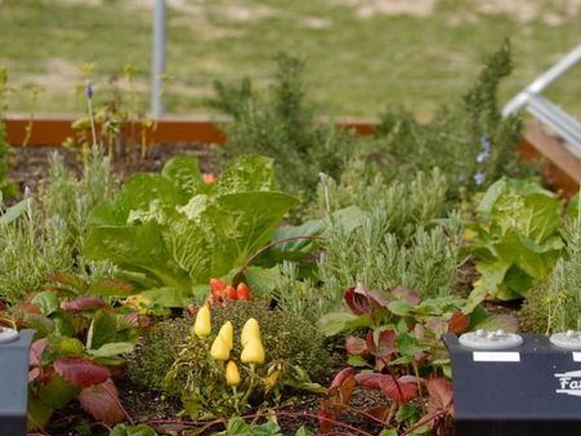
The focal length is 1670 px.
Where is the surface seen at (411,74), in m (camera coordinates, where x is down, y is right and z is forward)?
(-1.01, 0.85, 11.79)

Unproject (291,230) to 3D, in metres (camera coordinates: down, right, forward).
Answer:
(0.03, 0.00, 4.62)

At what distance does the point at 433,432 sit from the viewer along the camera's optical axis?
3413 mm

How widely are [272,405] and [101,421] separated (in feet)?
1.33

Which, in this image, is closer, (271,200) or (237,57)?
(271,200)

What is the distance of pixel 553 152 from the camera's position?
6386mm

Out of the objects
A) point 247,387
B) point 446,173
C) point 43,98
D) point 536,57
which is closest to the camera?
point 247,387

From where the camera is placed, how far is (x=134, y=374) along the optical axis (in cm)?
379

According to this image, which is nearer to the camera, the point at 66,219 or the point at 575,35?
the point at 66,219

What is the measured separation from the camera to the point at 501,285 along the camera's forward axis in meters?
4.59

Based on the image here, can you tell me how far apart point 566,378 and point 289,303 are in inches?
44.3

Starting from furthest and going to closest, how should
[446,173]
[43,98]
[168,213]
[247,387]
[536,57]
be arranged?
1. [536,57]
2. [43,98]
3. [446,173]
4. [168,213]
5. [247,387]

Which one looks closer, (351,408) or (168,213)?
(351,408)

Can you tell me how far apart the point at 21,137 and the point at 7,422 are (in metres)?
4.09

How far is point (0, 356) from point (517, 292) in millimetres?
1896

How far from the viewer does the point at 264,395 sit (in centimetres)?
366

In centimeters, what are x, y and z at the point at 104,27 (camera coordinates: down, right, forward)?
(-144, -141, 1268)

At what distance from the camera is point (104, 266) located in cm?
408

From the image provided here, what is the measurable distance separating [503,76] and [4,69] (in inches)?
73.1

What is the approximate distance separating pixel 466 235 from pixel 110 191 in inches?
43.5

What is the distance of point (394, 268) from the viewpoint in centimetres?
411

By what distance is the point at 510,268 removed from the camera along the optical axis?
15.1 feet

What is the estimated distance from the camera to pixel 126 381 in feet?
12.6
